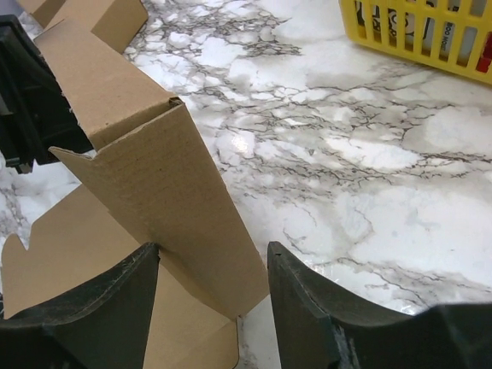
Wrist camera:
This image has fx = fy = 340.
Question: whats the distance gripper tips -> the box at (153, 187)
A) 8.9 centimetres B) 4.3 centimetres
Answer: B)

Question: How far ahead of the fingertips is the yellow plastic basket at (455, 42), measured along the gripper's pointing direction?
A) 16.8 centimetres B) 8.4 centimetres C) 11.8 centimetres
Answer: A)

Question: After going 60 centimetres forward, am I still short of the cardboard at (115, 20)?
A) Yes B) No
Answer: B)

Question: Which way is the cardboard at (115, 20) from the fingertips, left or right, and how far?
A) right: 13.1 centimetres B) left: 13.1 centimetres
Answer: B)

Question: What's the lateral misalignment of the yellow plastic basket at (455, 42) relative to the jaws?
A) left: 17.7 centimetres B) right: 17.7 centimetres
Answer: B)

